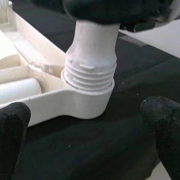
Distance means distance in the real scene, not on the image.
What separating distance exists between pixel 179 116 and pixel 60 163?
4.18 inches

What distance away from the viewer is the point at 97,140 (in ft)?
0.570

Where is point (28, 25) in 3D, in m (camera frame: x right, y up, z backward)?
(-0.107, 0.112, -0.305)

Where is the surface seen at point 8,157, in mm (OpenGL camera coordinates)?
(-32, -26, -68)

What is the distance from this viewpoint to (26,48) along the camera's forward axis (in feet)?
0.927

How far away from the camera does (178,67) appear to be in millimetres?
355

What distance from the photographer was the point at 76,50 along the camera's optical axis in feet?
0.531

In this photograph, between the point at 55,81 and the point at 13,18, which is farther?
the point at 13,18

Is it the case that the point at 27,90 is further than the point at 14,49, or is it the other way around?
the point at 14,49

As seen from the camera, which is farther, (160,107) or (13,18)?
(13,18)

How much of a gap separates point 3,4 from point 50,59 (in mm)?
177

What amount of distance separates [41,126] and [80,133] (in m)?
0.038

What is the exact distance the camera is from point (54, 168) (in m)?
0.143

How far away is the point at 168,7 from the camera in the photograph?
5.68 inches

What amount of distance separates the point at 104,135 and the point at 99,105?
29mm

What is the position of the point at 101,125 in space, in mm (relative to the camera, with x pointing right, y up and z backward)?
(11, -36, -189)

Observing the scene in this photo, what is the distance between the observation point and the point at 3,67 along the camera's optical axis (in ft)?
0.621

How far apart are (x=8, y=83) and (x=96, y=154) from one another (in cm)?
10.0

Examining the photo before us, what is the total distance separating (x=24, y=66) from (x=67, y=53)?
0.155 feet

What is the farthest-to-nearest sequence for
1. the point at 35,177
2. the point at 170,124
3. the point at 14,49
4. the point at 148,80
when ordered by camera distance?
the point at 148,80, the point at 14,49, the point at 35,177, the point at 170,124

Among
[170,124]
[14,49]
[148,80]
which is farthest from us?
[148,80]

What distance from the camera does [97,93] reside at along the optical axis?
17.5cm

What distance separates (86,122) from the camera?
18.6 centimetres
